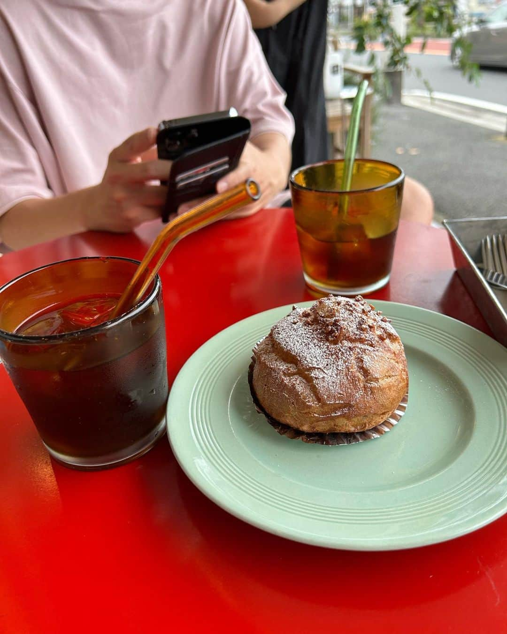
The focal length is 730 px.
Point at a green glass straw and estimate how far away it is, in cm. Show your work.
Position in the image: (352, 145)
Edge pixels: (342, 217), (362, 81)
Size in pixels = sqrt((362 - 342)^2 + (217 - 81)^2) = 137 px
Actual size ≈ 9.9 cm
Distance from the camera = focal length * actual size / size in pixels = 730 * 9.9 / 137 = 52.8 cm
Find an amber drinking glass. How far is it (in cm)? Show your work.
Position in the image: (347, 224)
Edge pixels: (343, 294), (356, 159)
Size in pixels = sqrt((356 - 343)^2 + (294 - 159)^2) = 136 px
Actual size ≈ 9.7 cm
Distance from the camera = focal length * actual size / size in pixels = 730 * 9.7 / 136 = 52.1 cm
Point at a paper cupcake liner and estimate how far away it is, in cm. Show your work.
Position in the image: (333, 436)
Edge pixels: (256, 409), (389, 430)
Size in pixels = sqrt((389 - 256)^2 + (430 - 409)^2) = 135 px
Actual size ≈ 7.3 cm
Distance from the camera = focal length * actual size / size in pixels = 730 * 7.3 / 135 = 39.5 cm
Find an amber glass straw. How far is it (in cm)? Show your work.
Position in the image: (179, 233)
Edge pixels: (110, 318), (249, 178)
Size in pixels = sqrt((249 - 110)^2 + (318 - 178)^2) = 197 px
Actual size ≈ 10.6 cm
Distance from the camera = focal length * actual size / size in pixels = 730 * 10.6 / 197 = 39.3 cm
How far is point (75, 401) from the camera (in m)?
0.378
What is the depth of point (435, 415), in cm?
40.4
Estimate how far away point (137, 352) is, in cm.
38.6
